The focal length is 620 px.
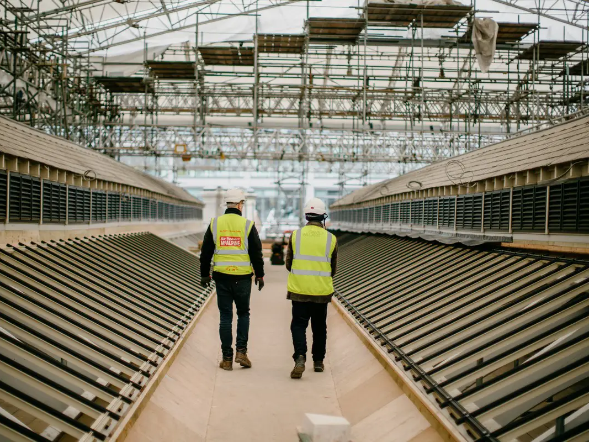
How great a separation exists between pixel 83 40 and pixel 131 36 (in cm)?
249

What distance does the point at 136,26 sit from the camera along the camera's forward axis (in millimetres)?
27417

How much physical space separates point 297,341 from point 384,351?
1.00 m

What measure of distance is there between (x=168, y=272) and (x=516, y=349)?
8.59 meters

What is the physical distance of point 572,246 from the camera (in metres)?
7.42

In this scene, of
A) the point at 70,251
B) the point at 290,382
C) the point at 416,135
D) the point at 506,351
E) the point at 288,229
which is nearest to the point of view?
the point at 506,351

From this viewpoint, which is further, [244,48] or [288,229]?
[288,229]

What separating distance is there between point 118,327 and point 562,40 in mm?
29708

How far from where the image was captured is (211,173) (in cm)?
5838

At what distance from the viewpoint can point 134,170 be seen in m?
23.5

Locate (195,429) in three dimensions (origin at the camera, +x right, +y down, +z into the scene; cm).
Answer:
(-87, 181, 534)

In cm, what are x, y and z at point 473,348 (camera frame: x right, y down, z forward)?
(166, 118, 572)

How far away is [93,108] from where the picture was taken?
2970 cm

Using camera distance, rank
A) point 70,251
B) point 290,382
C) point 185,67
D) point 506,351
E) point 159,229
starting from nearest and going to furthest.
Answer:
point 506,351 < point 290,382 < point 70,251 < point 159,229 < point 185,67

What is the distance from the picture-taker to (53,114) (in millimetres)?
25244

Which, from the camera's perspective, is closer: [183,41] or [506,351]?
[506,351]

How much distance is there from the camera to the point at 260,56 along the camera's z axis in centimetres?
3466

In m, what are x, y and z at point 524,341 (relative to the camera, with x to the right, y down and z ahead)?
(1.97, 1.04, 5.32)

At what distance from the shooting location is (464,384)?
5283 mm

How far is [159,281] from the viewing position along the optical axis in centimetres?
1085

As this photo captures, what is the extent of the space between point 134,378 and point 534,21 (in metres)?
31.5

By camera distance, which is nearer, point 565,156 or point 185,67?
point 565,156

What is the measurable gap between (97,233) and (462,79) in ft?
70.0
